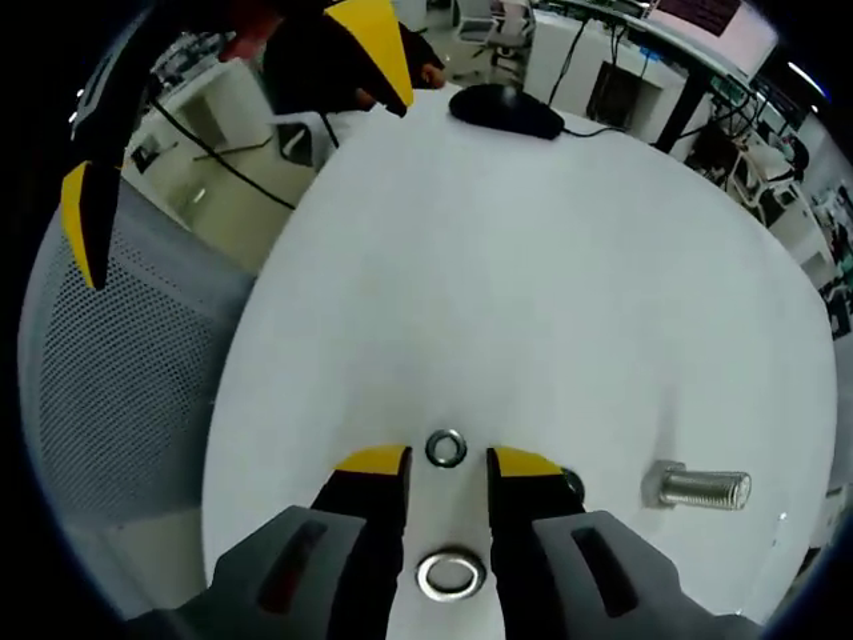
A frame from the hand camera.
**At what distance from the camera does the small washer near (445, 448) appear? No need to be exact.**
Roughly 12 centimetres.

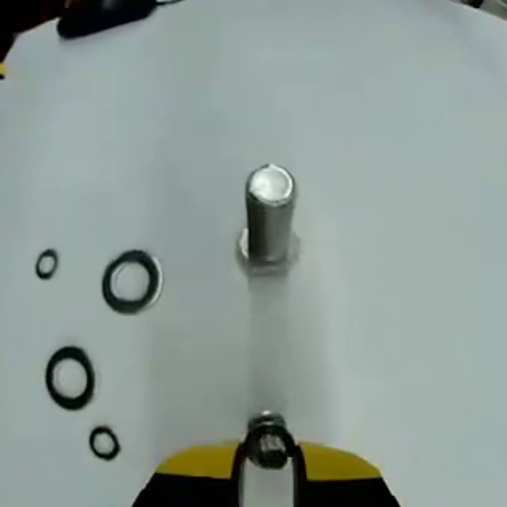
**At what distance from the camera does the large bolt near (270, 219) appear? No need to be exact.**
Roughly 12 centimetres.

